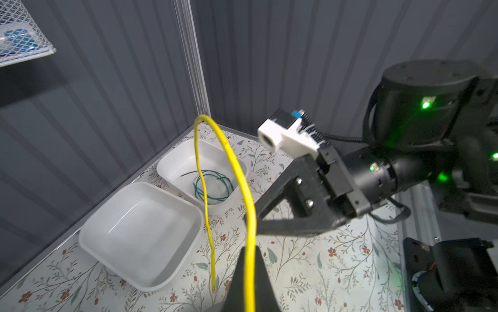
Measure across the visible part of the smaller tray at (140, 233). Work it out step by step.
Actual size: about 22.6 cm
Edge pixels: (105, 202), (184, 260)
Size in pixels = sqrt((184 - 105)^2 + (260 - 202)^2) = 98 px
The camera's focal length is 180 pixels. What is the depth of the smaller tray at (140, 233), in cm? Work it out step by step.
Distance from the camera = focal length * actual size / size in pixels = 180 * 22.6 / 98 = 41.5 cm
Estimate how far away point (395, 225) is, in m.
0.433
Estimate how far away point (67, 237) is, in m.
0.425
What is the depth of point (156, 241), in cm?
40.9
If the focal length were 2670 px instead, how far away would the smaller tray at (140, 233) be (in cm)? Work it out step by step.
Distance from the camera = focal length * actual size / size in pixels = 2670 * 22.6 / 98 = 615.7 cm
